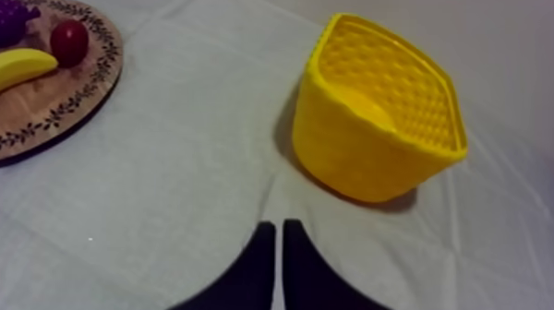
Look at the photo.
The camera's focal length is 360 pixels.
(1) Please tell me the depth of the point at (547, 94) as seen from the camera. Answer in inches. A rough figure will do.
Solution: The point at (547, 94) sits about 23 inches away.
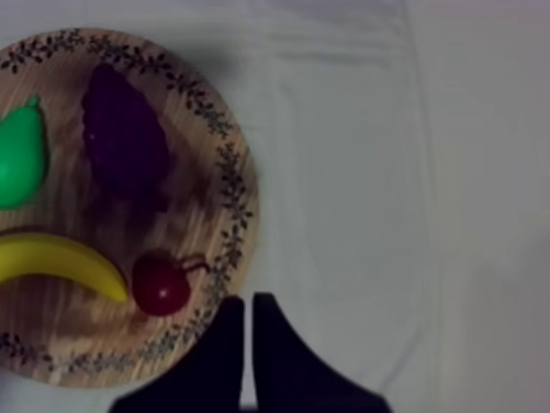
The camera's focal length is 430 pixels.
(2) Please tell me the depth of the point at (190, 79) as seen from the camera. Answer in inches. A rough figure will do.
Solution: The point at (190, 79) sits about 14 inches away.
